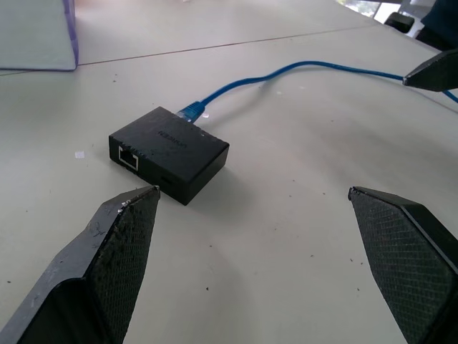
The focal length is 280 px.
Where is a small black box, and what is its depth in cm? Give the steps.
Location: (167, 150)
Endpoints: (127, 125), (211, 177)
Apparent span = sqrt((211 - 127)^2 + (177 - 125)^2) = 99 px
Actual span ≈ 5.8 cm
Distance = focal length * actual span / apparent span = 280 * 5.8 / 99 = 16.4 cm
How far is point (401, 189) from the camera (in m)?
0.213
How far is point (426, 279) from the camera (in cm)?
6.3
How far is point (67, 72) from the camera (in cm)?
22.5
